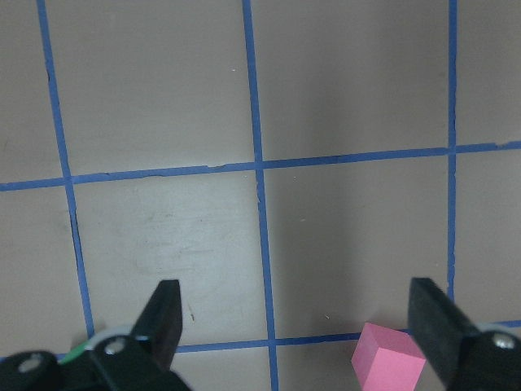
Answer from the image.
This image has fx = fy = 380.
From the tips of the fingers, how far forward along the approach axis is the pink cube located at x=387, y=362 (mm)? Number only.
252
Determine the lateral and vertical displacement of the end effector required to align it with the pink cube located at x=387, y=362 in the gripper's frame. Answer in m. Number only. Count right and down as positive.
+0.125, +0.214
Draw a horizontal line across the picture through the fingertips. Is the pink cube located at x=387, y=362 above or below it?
below
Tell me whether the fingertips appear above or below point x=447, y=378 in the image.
above
